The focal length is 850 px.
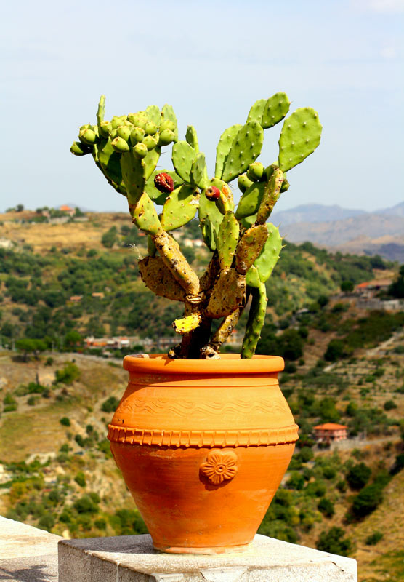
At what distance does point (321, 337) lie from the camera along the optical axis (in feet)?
214

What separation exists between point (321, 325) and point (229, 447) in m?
64.0

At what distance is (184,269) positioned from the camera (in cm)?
346

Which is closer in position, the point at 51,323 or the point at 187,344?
the point at 187,344

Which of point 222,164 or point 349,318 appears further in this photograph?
point 349,318

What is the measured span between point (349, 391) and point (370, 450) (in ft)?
22.6

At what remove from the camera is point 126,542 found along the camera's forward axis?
3525mm

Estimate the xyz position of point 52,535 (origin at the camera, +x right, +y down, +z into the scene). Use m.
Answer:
(-0.83, 1.37, 4.73)

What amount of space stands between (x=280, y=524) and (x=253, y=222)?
3734 cm

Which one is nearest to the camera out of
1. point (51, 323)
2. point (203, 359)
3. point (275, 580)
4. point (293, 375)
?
point (275, 580)

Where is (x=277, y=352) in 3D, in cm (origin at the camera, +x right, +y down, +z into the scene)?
(546, 446, 6144)

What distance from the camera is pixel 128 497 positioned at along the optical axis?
135ft

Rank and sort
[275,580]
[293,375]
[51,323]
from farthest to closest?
[51,323] → [293,375] → [275,580]

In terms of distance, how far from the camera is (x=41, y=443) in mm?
44312

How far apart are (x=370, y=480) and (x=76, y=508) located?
1670cm

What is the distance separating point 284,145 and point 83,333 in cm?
7107

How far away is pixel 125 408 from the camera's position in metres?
3.24

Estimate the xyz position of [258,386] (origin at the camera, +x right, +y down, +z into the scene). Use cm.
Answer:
(21, 36, 318)

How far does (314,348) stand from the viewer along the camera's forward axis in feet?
211

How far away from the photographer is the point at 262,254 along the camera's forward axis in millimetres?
3686

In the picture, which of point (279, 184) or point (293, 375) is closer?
point (279, 184)

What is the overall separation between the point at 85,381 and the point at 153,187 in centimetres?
5337

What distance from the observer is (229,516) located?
10.2ft
